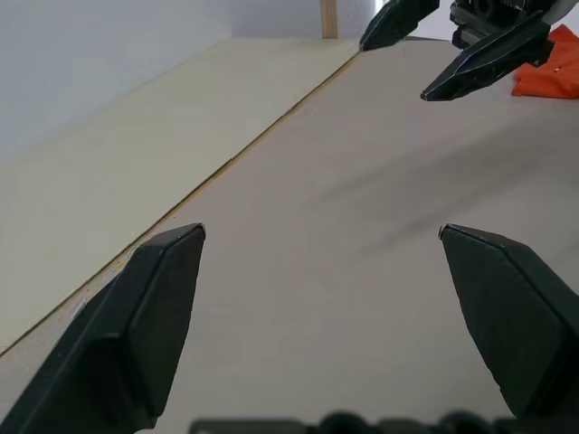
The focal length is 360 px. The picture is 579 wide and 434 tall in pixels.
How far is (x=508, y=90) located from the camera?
1.599 ft

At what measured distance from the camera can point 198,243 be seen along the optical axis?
95 millimetres

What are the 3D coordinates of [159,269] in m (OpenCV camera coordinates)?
(-0.026, 0.010, 0.071)

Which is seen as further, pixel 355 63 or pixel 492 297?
pixel 355 63

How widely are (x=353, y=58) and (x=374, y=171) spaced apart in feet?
1.248

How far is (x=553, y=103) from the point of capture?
1.465ft

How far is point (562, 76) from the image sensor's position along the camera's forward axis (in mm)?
458

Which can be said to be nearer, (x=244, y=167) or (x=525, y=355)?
(x=525, y=355)

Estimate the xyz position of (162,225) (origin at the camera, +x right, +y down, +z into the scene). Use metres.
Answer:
(-0.133, 0.009, 0.375)

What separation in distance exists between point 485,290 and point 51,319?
0.347 meters

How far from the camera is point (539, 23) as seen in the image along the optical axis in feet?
0.669

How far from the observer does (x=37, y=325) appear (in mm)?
308

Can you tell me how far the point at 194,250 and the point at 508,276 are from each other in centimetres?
7.2

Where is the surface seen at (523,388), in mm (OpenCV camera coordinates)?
(46, 33, 69)

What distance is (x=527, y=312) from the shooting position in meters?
0.068

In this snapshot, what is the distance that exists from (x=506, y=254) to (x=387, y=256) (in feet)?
0.720

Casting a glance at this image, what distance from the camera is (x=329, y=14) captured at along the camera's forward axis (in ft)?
2.585

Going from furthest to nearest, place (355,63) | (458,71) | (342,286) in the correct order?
1. (355,63)
2. (342,286)
3. (458,71)

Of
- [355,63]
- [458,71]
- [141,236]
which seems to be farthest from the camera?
[355,63]

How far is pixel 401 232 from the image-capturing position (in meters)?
0.309

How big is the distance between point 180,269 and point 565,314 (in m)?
0.075

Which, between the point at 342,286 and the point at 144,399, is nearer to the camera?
the point at 144,399

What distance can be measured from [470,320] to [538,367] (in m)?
0.024
